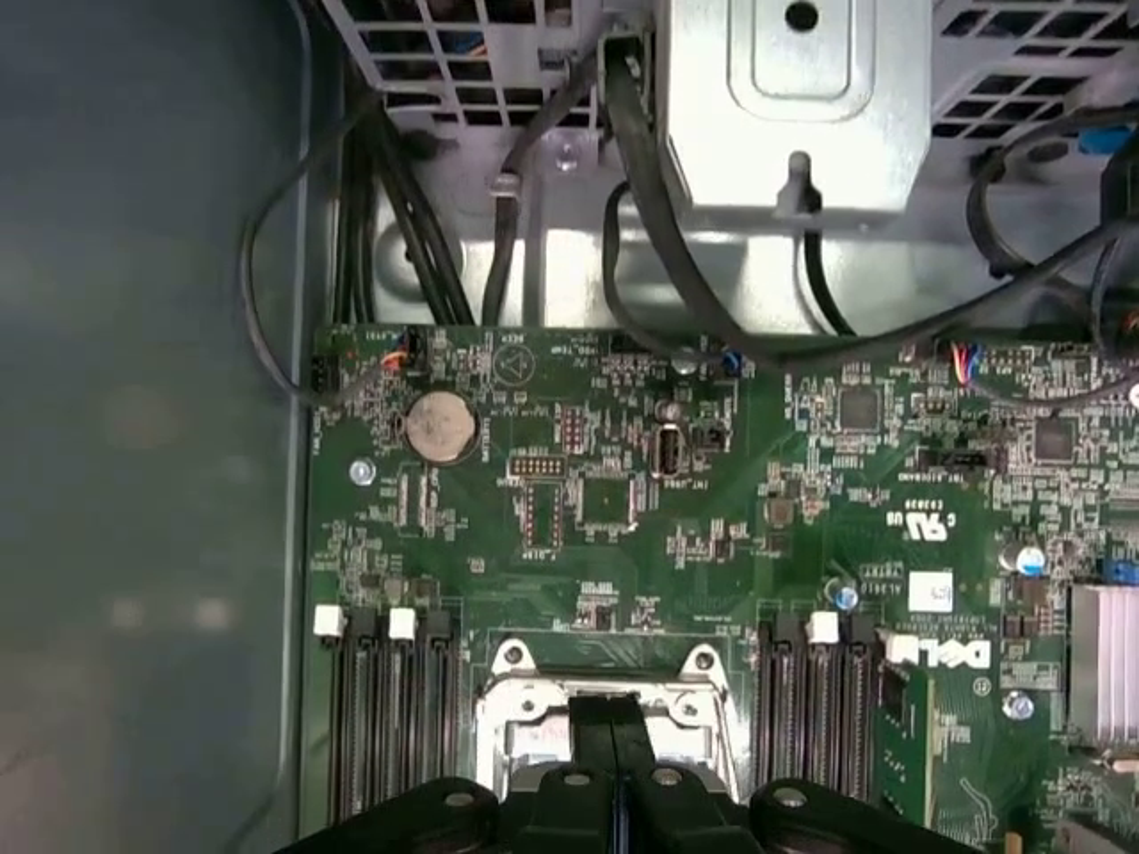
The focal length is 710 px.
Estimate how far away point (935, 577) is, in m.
0.207
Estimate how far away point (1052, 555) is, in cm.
20.6
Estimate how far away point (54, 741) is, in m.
0.113
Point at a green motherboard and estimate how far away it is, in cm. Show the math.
Location: (876, 534)
Opposite edges: (307, 577), (1110, 597)
Apparent size = √((1110 - 307)² + (597 - 577)²) = 803 px
Actual size ≈ 22.9 cm
Depth = focal length × actual size / apparent size = 710 × 22.9 / 803 = 20.2 cm
